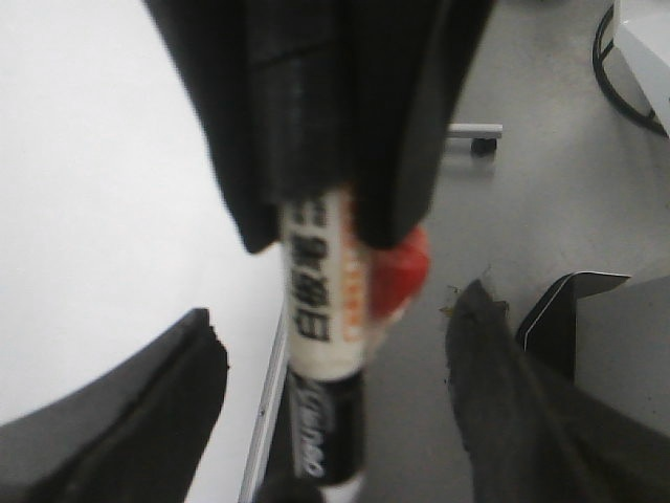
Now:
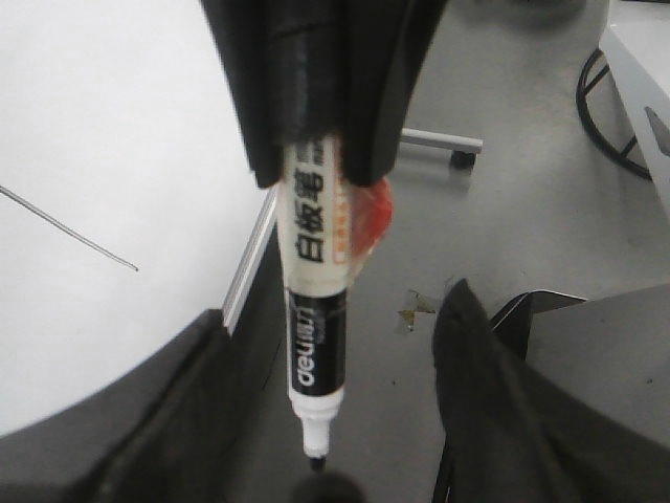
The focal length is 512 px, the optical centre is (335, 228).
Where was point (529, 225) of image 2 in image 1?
[560, 204]
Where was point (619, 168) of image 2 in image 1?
[646, 132]
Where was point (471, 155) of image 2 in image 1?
[492, 140]
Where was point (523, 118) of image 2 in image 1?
[541, 95]
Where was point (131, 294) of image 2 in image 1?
hidden
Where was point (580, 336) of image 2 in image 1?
[629, 321]
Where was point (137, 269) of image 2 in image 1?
hidden
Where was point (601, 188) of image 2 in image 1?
[631, 155]
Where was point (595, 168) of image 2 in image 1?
[621, 135]
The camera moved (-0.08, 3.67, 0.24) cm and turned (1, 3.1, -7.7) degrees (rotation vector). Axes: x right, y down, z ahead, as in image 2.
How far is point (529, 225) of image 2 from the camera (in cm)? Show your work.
Same point in image 1: (560, 204)
Lens distortion: small
Corrected for the turn = (560, 204) rotated by (-1, -3.1, 7.7) degrees = (528, 241)
Shift in y = 241 - 225 = 16 px
Pixels from centre = 241 - 228 = 13 px
Depth = (focal length × move down - pixels from centre × move ahead) / shift = (512 × 3.67 - 13 × 0.24) / 16 = (1879.04 - 3.12) / 16 = 1875.92 / 16 = 117.2 cm
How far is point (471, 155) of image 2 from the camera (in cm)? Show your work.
Same point in image 1: (492, 140)
Lens distortion: small
Corrected for the turn = (492, 140) rotated by (-1, -3.1, 7.7) degrees = (471, 170)
Shift in y = 170 - 155 = 15 px
Pixels from centre = 170 - 228 = -58 px
Depth = (focal length × move down - pixels from centre × move ahead) / shift = (512 × 3.67 - (-58) × 0.24) / 15 = (1879.04 - (-13.92)) / 15 = 1892.96 / 15 = 126.2 cm
